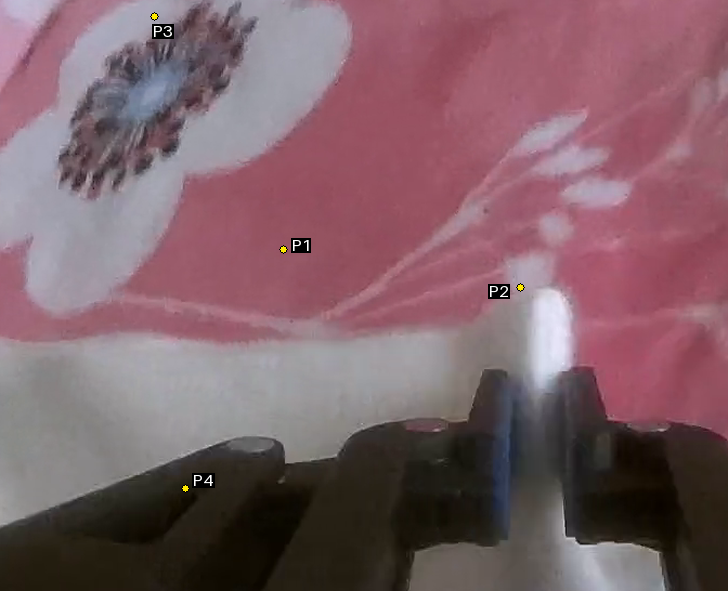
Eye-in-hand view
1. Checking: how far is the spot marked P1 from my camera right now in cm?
28.1
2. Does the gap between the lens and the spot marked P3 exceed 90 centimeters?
Nope.
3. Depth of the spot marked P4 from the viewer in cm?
8.6
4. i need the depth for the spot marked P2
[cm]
21.5
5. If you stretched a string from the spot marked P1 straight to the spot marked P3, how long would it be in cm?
25.9
